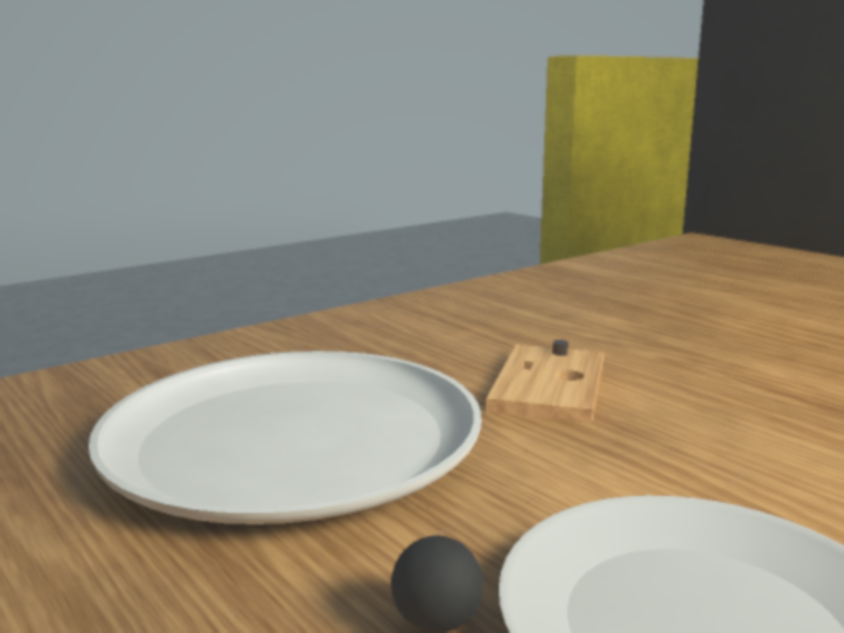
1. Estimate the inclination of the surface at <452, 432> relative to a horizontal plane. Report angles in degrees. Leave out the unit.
21
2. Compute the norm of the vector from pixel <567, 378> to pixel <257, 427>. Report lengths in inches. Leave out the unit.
7.6
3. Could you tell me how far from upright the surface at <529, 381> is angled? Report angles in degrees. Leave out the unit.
90
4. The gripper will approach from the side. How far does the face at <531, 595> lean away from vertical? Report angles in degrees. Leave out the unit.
66
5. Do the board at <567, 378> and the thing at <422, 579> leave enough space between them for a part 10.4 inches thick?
nope
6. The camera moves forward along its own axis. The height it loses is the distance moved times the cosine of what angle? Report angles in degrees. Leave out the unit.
73
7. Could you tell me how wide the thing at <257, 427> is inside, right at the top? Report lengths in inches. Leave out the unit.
7.4
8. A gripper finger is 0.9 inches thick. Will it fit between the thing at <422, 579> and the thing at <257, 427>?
yep
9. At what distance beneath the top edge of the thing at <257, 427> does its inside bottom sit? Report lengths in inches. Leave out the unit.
0.5
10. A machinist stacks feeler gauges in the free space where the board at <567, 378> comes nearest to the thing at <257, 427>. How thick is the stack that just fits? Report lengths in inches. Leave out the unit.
0.6
